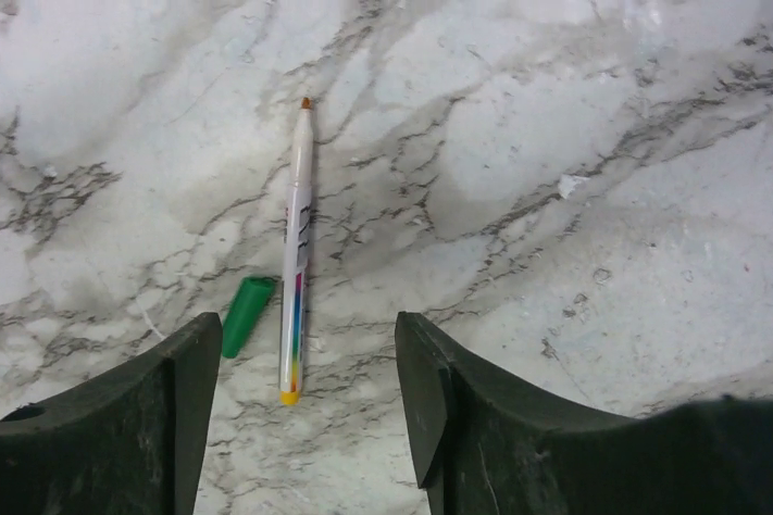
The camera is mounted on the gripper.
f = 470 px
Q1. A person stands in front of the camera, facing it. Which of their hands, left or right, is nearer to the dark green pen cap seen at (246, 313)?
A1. right

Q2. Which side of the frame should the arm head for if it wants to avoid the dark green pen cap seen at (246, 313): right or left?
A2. right

